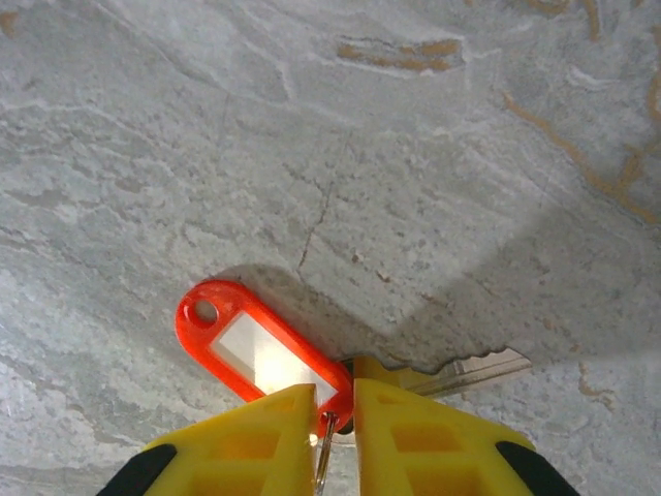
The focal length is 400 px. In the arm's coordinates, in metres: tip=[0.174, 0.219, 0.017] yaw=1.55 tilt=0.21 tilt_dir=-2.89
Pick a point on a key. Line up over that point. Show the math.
Key: pixel (470, 370)
Going straight down, the gripper lands at: (336, 394)
Offset right in the picture: about 0.032 m
Offset up in the picture: about 0.005 m
Picture right, in the arm's axes = (cos(yaw), sin(yaw)) = (cos(1.55), sin(1.55)) = (0.021, 1.000)
Picture up, in the arm's axes = (-sin(yaw), cos(yaw)) = (-1.000, 0.021)
Move = offset right * picture right + offset up * picture up = 0.032 * (0.021, 1.000) + 0.005 * (-1.000, 0.021) = (-0.004, 0.032) m
New position = tip + move = (0.174, 0.219) + (-0.004, 0.032) = (0.170, 0.251) m
Length of the move = sqrt((-0.004)^2 + 0.032^2) = 0.032 m
Lined up to begin with (within 0.02 m)? 0.032 >= 0.02, so no
